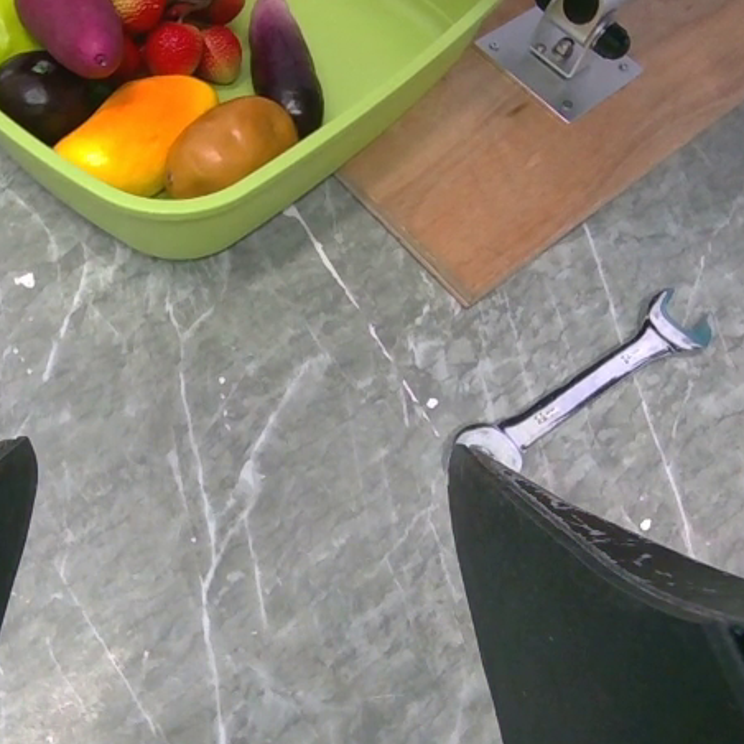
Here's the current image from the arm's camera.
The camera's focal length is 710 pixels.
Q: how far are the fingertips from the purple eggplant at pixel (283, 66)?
It measures 378 mm.
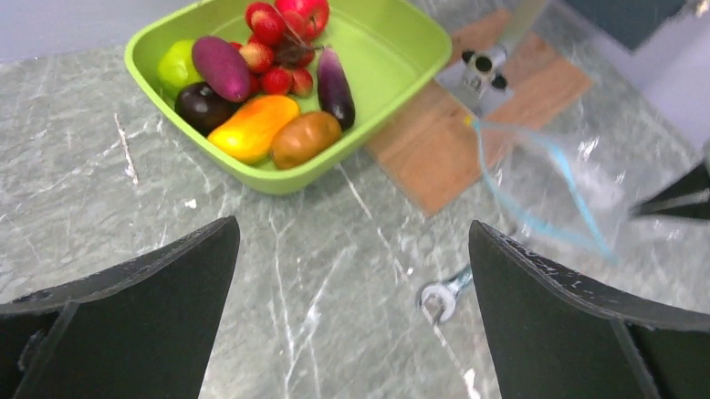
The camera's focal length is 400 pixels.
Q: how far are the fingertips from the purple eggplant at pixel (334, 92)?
It measures 368 mm.
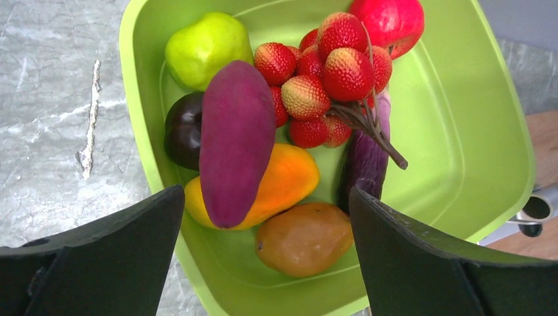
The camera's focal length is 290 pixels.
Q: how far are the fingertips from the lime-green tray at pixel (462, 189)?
It measures 286 mm.
